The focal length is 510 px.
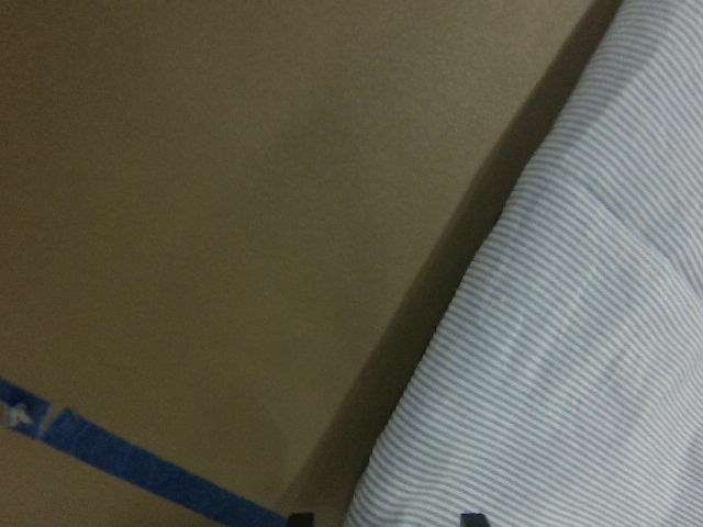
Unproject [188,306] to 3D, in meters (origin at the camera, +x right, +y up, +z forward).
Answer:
(-0.044, -0.011, 0.136)

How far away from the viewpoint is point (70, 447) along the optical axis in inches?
5.20

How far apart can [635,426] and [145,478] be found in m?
0.180

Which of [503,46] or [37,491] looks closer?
[37,491]

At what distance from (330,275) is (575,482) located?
0.425 ft

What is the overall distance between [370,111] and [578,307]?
0.100 m

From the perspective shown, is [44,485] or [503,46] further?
[503,46]

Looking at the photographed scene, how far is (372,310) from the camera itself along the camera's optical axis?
0.161 metres

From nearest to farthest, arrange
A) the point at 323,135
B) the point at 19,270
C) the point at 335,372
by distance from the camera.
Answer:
the point at 19,270 → the point at 323,135 → the point at 335,372

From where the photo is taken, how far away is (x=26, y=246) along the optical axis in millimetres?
116

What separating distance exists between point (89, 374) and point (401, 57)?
118 millimetres

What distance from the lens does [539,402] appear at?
180mm

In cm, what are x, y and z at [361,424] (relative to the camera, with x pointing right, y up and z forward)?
(0.3, -5.3, 17.0)

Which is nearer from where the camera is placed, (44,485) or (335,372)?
(44,485)

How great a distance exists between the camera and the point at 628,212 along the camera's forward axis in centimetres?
18.0

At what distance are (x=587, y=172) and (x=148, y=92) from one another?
13.6 cm

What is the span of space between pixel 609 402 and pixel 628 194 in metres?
0.079

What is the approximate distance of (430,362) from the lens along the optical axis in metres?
0.165

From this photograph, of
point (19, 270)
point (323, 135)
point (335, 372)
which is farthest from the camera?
point (335, 372)

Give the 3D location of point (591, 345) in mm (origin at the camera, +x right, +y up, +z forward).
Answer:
(86, -28, 184)

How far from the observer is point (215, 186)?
131mm

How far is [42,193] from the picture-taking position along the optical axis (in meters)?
0.115

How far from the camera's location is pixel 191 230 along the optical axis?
0.430 ft
